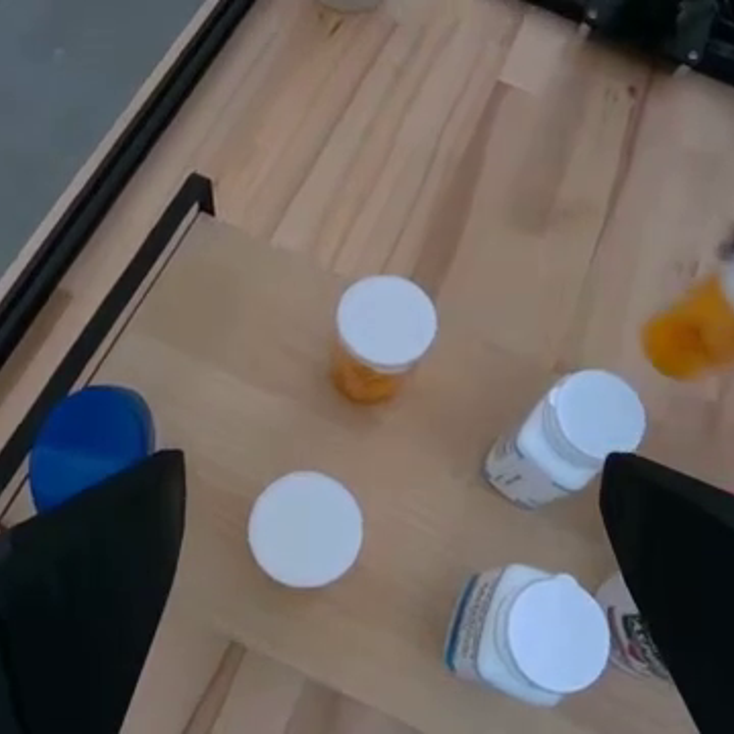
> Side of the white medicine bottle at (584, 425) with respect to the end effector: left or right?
Right.
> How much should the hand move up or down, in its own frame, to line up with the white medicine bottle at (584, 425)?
6.0 centimetres down.
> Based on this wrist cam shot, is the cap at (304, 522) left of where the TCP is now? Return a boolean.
True
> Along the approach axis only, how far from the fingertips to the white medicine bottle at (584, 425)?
15.8 centimetres.
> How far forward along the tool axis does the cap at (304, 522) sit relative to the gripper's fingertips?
12.8 centimetres.
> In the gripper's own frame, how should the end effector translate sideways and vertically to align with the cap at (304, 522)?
2.7 centimetres left / 8.9 centimetres down.
